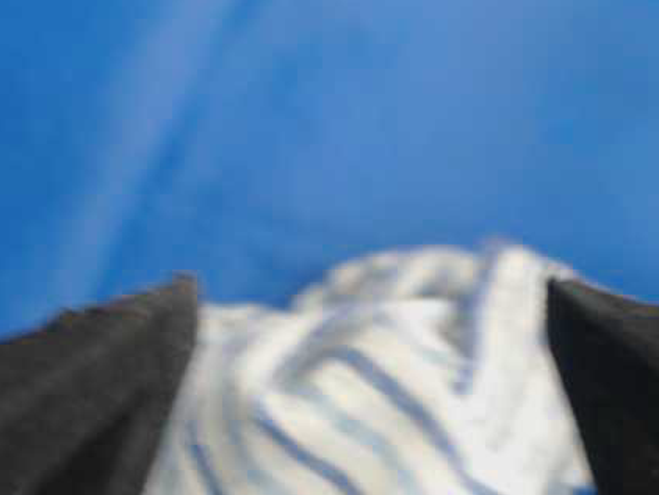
Say how far the towel at (373, 442) is from point (507, 343). Measure in cm. 6.4 centimetres
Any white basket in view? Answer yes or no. No.
